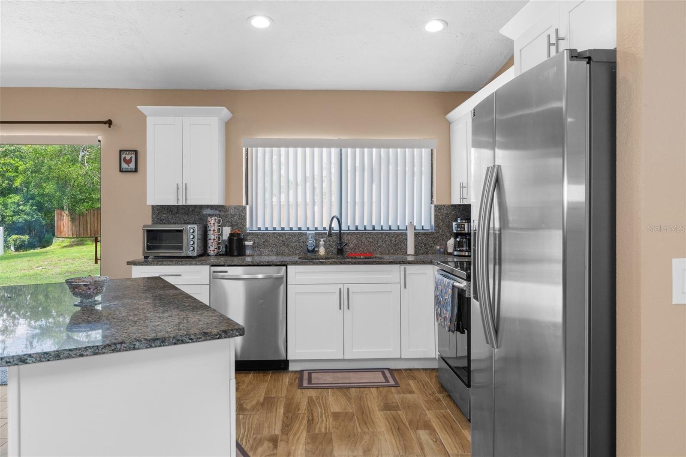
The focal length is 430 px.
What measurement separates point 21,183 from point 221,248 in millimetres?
2460

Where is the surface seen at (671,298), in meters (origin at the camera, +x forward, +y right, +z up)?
(1.15, 0.89, -0.19)

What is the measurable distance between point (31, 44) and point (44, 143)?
116 cm

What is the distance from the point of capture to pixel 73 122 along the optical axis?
4.11 meters

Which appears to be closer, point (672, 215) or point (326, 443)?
point (672, 215)

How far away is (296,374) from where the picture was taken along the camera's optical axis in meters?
3.58

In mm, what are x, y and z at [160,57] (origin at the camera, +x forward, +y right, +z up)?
(3469, -1488, 1390)

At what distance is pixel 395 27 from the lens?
299 centimetres

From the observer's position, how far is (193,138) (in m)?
3.86

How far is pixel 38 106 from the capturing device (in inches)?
162

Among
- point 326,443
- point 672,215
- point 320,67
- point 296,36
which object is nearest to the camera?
point 672,215

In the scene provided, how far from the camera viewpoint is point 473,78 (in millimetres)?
3959

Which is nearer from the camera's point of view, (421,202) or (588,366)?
(588,366)

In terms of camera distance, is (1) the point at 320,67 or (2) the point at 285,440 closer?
(2) the point at 285,440

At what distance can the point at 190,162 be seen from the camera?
388 cm

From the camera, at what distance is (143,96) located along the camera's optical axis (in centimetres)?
416

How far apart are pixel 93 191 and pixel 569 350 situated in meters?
4.84

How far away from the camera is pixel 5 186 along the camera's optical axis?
14.9 feet

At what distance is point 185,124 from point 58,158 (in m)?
1.92

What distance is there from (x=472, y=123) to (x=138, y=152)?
11.3 feet

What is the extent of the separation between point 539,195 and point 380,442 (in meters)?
1.78

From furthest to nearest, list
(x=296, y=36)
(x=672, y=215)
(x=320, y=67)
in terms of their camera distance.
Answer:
(x=320, y=67) > (x=296, y=36) > (x=672, y=215)

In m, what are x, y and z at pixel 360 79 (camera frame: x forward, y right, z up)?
(3.97, 0.17, 1.39)
